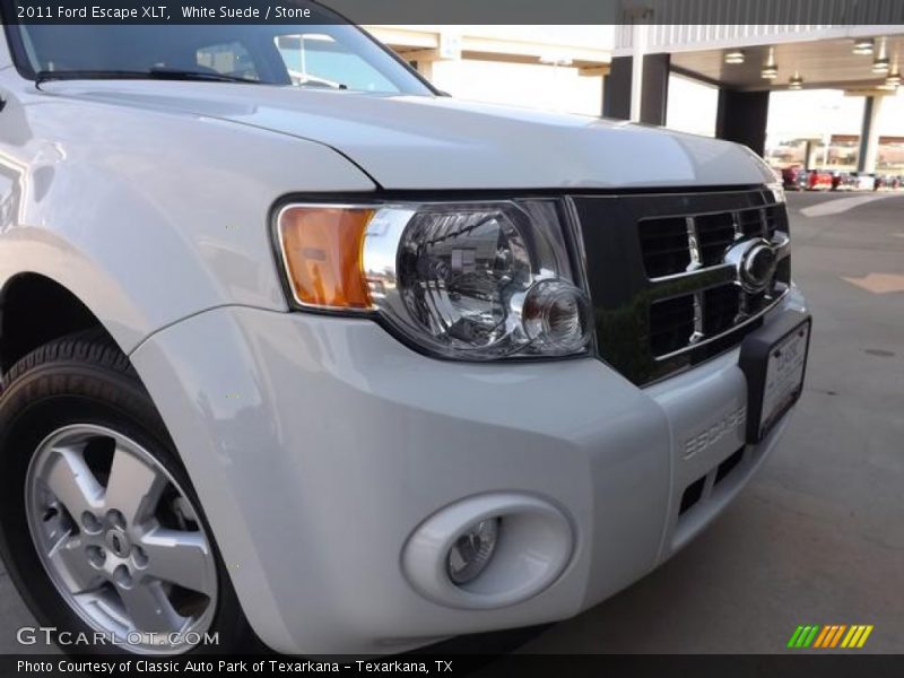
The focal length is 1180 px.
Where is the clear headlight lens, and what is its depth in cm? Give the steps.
Position in the image: (444, 272)
Edges: (281, 243), (587, 302)
Size in pixels = √((587 - 281)² + (302 - 243)²) = 312 px
Real size ≈ 47.3 cm
Distance from the camera = focal length × real size / size in pixels = 1180 × 47.3 / 312 = 178.9 cm
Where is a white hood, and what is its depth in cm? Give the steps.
Position in the image: (450, 138)
Edges: (43, 87), (772, 177)
Size in pixels = √((772 - 43)² + (177 - 87)²) = 735 px
Real size ≈ 122.6 cm
Distance from the camera = focal length × real size / size in pixels = 1180 × 122.6 / 735 = 196.8 cm
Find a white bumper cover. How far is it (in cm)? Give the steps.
Position in the image: (425, 450)
Edges: (185, 459), (746, 477)
Size in pixels = √((746 - 185)² + (477 - 459)²) = 561 px
Real size ≈ 83.4 cm
Distance from the camera = focal length × real size / size in pixels = 1180 × 83.4 / 561 = 175.4 cm
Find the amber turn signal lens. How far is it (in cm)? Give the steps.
Position in the image: (326, 254)
Edges: (312, 206), (340, 307)
Size in pixels = √((340 - 312)² + (307 - 206)²) = 105 px
Real size ≈ 15.6 cm
Distance from the camera = focal length × real size / size in pixels = 1180 × 15.6 / 105 = 175.3 cm
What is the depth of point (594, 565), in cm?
185.0
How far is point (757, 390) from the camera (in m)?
2.181
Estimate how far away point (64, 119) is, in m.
2.037
